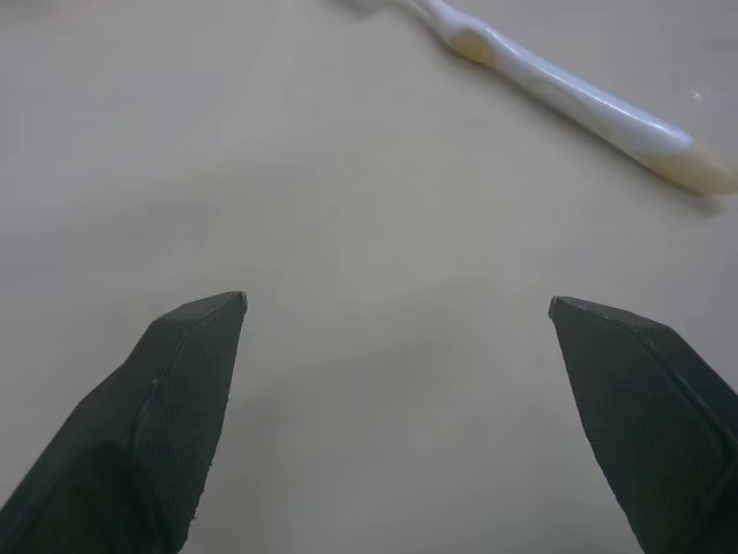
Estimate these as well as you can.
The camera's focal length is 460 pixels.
Is the distance from the camera to pixel (177, 531) smaller than the distance from the camera to pixel (638, 158)? Return a boolean. true
What's the camera depth reading for pixel (619, 311)? Report lengths in cm. roughly 8.5 centimetres
Estimate the camera's range to pixel (654, 389). Report lengths in cm. roughly 6.7 centimetres
pixel (587, 121) vs pixel (241, 311), which is further away pixel (587, 121)
